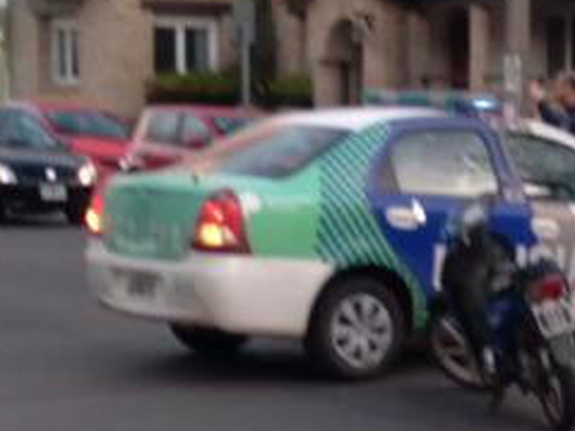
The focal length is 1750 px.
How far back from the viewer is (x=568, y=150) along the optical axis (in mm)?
12022

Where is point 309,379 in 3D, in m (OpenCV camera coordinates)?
(0.14, 1.03, 11.02)

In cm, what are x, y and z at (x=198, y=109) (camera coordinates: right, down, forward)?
(-122, -147, 2478)

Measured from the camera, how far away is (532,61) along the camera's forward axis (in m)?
33.1

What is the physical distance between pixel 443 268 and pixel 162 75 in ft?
92.8

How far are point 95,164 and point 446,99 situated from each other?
7713 millimetres

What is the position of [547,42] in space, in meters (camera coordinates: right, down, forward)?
(4.96, -3.32, 33.34)

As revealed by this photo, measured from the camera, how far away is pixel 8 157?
23.2 m

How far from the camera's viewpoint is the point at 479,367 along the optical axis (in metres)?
9.94

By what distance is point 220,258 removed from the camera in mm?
10457

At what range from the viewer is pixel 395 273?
11.0 meters

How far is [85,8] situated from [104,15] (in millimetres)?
981

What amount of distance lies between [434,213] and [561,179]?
137 centimetres

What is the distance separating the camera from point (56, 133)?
2626cm

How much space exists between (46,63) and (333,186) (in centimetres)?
3109

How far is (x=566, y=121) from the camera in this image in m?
16.1

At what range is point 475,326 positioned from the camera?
9.82m
